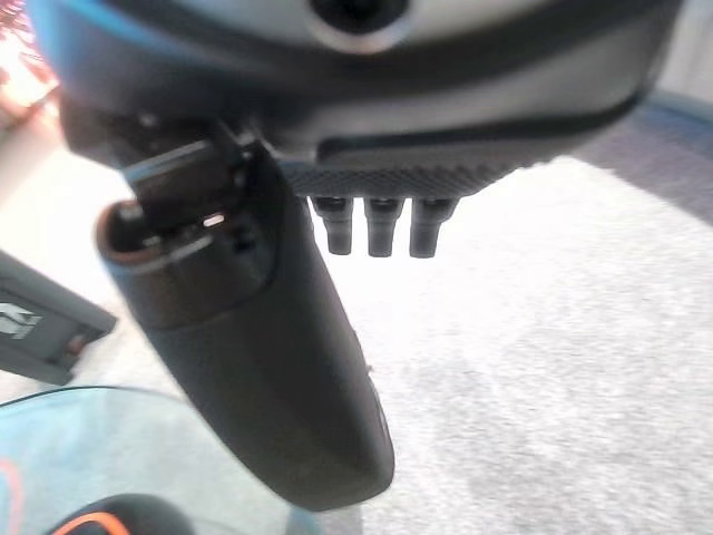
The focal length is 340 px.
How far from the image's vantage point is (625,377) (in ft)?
1.374

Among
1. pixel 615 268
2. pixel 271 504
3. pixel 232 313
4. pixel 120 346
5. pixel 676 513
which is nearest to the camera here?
pixel 232 313

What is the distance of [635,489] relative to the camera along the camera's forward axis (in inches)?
14.30

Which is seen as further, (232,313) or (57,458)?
(57,458)

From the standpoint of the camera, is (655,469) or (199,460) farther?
(655,469)

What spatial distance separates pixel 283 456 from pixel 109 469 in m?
0.215

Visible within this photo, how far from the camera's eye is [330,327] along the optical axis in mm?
76

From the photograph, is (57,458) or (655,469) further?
(655,469)

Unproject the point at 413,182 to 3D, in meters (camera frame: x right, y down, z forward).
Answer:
(0.012, -0.020, 0.070)

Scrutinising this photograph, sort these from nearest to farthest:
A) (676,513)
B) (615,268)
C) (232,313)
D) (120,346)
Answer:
(232,313)
(676,513)
(615,268)
(120,346)

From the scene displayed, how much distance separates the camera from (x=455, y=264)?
1.991 feet

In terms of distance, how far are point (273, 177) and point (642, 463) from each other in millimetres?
510

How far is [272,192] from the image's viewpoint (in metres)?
0.061

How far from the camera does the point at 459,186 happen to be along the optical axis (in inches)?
2.79

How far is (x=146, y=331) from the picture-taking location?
6.1 centimetres

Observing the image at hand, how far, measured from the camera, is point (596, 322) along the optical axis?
1.520ft

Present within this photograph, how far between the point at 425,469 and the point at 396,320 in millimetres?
233

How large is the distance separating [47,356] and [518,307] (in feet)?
3.131

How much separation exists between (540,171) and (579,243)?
192mm

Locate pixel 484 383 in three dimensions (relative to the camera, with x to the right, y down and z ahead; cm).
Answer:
(18.3, 15.1, 48.2)

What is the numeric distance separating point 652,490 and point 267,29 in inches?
20.75

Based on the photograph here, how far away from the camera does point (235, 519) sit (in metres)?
0.184

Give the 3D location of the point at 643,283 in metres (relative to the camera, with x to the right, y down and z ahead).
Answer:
(0.401, 0.007, 0.467)
